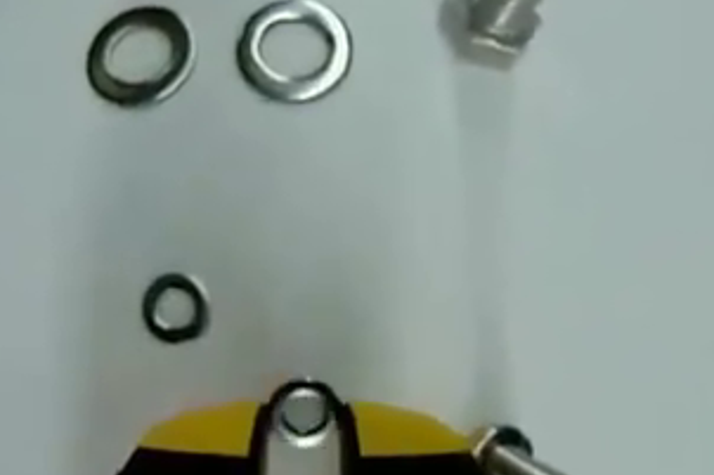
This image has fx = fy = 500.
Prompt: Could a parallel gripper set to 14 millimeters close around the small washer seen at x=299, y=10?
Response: Nope.

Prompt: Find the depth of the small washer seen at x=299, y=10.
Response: About 153 millimeters.

